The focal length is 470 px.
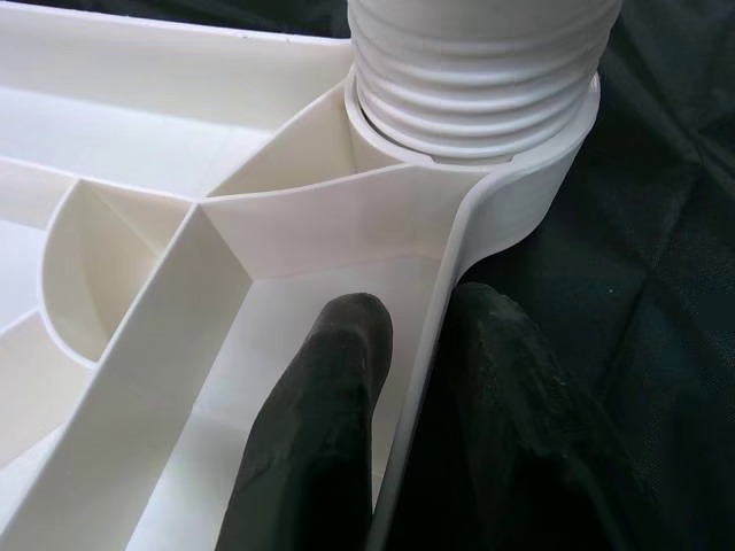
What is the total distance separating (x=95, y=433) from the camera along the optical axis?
0.098 metres

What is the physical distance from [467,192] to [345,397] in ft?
0.183

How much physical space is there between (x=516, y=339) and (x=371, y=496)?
0.031 m

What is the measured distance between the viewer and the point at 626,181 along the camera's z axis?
0.133m

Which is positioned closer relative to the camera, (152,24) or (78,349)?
(78,349)

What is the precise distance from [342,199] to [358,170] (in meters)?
0.019

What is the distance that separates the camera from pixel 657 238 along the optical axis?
0.402 ft

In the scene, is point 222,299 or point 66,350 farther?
point 222,299

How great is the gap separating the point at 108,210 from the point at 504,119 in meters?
0.111

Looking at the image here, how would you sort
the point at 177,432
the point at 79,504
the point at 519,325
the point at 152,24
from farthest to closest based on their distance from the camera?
the point at 152,24
the point at 177,432
the point at 79,504
the point at 519,325

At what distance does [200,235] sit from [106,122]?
11.8 centimetres

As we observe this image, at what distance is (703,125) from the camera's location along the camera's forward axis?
0.140 meters

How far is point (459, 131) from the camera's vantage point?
91 mm

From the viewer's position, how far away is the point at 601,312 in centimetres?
11.5

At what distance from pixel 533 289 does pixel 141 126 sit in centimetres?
17.0

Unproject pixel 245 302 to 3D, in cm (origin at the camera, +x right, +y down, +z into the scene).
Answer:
(-3.8, 0.8, 14.1)

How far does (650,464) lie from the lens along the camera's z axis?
97 mm

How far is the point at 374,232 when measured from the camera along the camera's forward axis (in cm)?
12.2

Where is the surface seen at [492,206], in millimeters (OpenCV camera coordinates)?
(25, -14, 97)

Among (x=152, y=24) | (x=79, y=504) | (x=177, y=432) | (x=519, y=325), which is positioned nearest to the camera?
(x=519, y=325)

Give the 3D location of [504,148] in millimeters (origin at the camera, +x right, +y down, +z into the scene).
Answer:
(27, -25, 93)

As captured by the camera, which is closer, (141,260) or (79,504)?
(79,504)

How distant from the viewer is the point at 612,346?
11.0 cm
